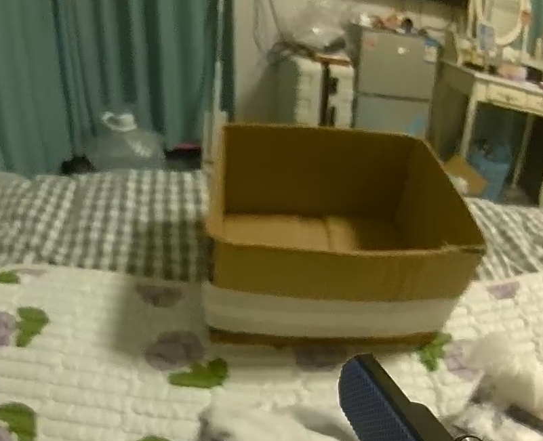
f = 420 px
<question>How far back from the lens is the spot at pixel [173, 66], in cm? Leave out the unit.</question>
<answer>203.8</answer>
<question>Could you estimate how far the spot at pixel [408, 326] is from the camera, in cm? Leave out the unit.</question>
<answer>32.3</answer>
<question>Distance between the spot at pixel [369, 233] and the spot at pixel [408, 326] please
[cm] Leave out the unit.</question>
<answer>15.6</answer>
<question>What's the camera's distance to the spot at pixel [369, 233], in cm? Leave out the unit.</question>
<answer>46.3</answer>
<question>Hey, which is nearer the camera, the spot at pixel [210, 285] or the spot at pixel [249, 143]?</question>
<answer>spot at pixel [210, 285]</answer>
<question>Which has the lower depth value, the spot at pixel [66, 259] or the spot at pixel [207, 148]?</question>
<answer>spot at pixel [66, 259]</answer>
